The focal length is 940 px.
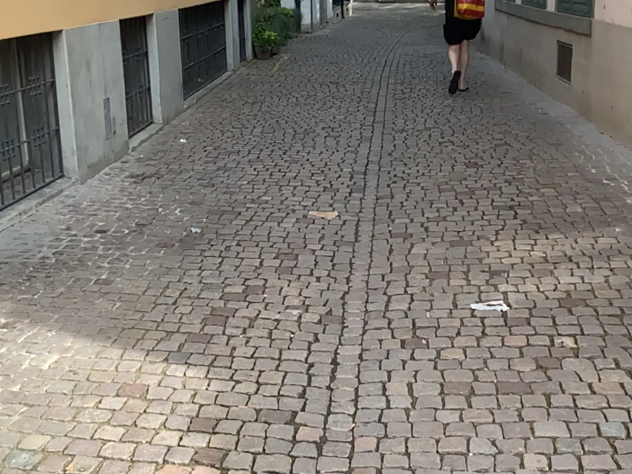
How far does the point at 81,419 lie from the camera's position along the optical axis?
312 centimetres

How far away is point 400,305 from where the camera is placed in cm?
420

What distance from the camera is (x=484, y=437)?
3024 millimetres

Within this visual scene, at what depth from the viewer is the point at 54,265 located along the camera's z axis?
466 centimetres

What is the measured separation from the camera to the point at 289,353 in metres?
3.70

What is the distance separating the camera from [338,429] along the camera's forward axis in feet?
10.2

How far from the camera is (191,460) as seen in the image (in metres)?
2.90

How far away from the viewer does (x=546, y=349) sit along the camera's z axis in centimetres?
365

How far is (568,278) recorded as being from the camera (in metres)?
4.42
